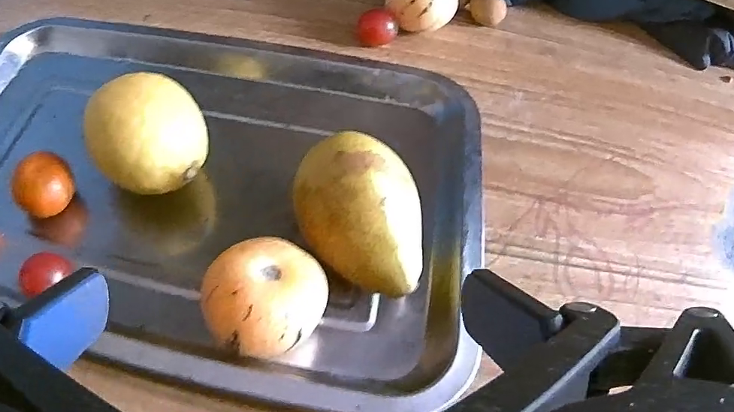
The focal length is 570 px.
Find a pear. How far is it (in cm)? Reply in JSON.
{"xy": [356, 212], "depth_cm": 21.9}
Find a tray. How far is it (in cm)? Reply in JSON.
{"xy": [459, 102], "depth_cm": 30.5}
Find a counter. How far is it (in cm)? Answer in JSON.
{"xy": [616, 163], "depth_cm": 29.2}
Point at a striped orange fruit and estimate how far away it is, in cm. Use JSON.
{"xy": [261, 296], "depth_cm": 19.8}
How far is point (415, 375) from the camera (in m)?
0.210
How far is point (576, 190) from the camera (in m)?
0.281
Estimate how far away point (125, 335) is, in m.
0.223
